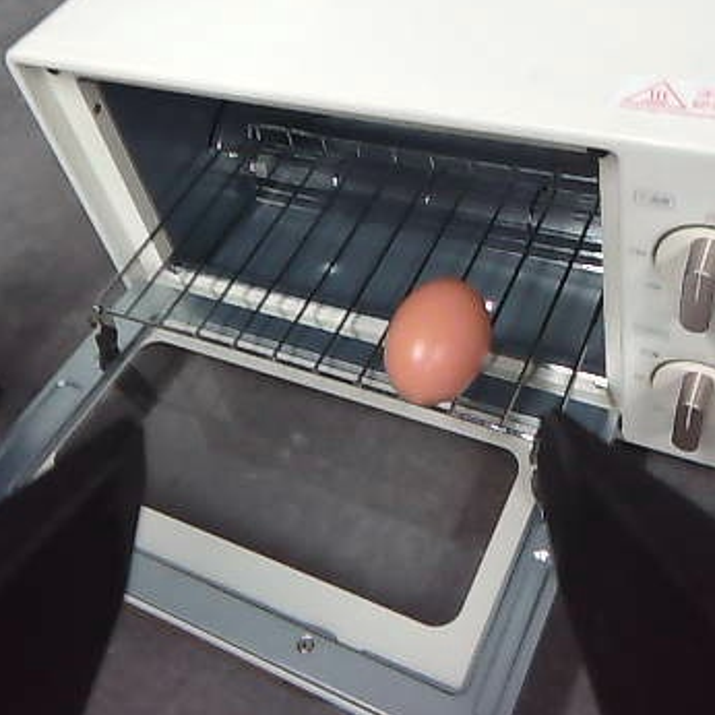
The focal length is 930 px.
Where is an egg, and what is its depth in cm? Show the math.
Position in the image: (439, 335)
Edges: (408, 400), (466, 283)
Size in pixels = √((466 − 408)² + (400 − 283)²) = 131 px
Actual size ≈ 5.9 cm
Distance from the camera = focal length × actual size / size in pixels = 930 × 5.9 / 131 = 41.9 cm
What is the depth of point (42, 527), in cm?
9.0
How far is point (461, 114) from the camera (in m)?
0.341
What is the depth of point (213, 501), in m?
0.480
